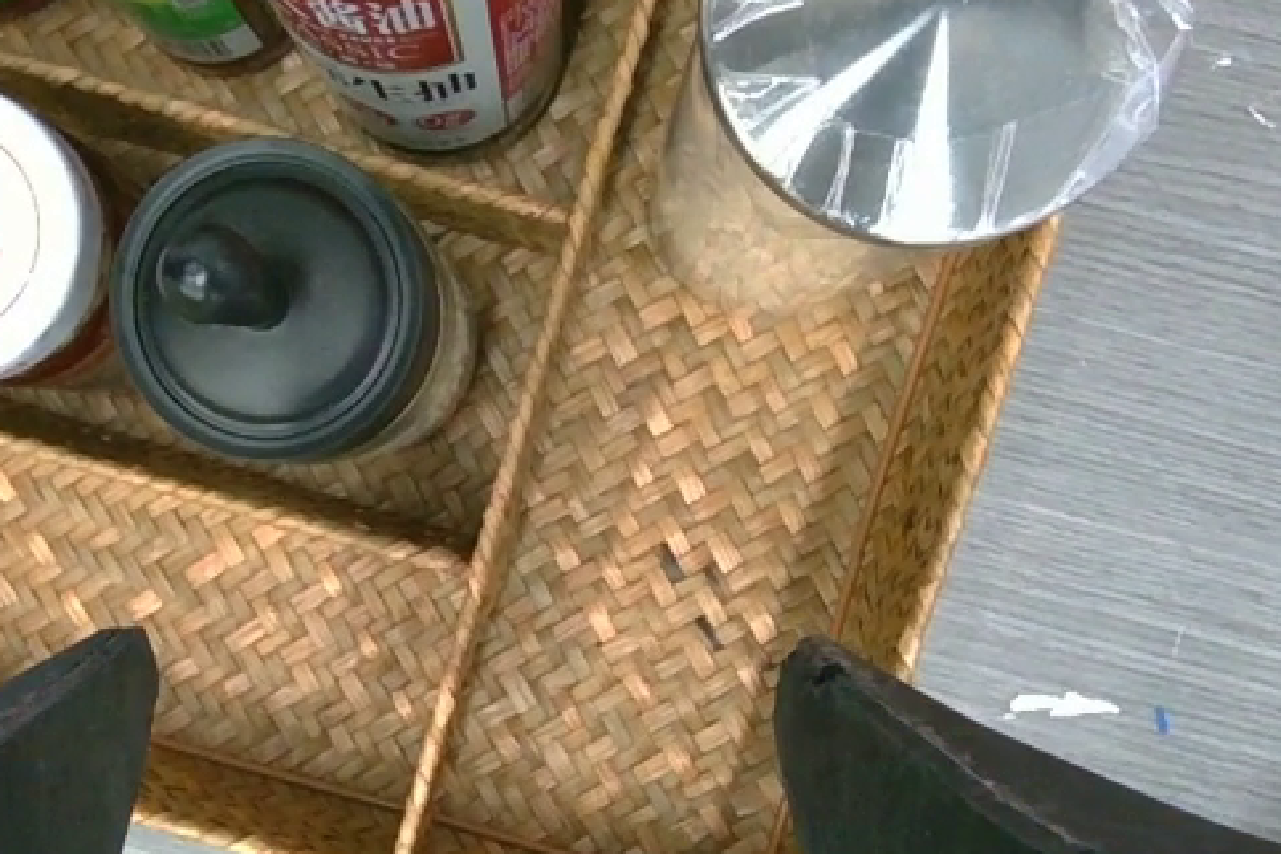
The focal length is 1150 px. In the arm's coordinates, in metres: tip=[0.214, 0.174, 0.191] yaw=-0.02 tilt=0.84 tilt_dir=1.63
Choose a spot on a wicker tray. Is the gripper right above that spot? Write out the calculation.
Wicker tray: pixel (470, 624)
Going straight down, the gripper lands at: (520, 563)
Error right in the picture ≈ -0.010 m
Error up in the picture ≈ -0.011 m
Picture right, in the arm's axes = (cos(yaw), sin(yaw)) = (cos(-0.02), sin(-0.02)) = (1.000, -0.020)
Picture up, in the arm's axes = (-sin(yaw), cos(yaw)) = (0.020, 1.000)
Move = error right · picture right + error up · picture up = -0.010 · (1.000, -0.020) + (-0.011) · (0.020, 1.000) = (-0.010, -0.011) m
Target = tip + move = (0.214, 0.174) + (-0.010, -0.011) = (0.204, 0.163) m
Distance to move = √((-0.010)² + (-0.011)²) = 0.015 m
Lined up (within 0.02 m)? 0.015 < 0.02, so yes
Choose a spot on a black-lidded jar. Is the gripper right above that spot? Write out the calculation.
Black-lidded jar: pixel (269, 388)
Going straight down, the gripper lands at: (520, 563)
Error right in the picture ≈ -0.042 m
Error up in the picture ≈ 0.040 m
Picture right, in the arm's axes = (cos(yaw), sin(yaw)) = (cos(-0.02), sin(-0.02)) = (1.000, -0.020)
Picture up, in the arm's axes = (-sin(yaw), cos(yaw)) = (0.020, 1.000)
Move = error right · picture right + error up · picture up = -0.042 · (1.000, -0.020) + 0.040 · (0.020, 1.000) = (-0.041, 0.041) m
Target = tip + move = (0.214, 0.174) + (-0.041, 0.041) = (0.173, 0.215) m
Distance to move = √((-0.041)² + 0.041²) = 0.058 m
Lined up (within 0.02 m)? 0.058 ≥ 0.02, so no
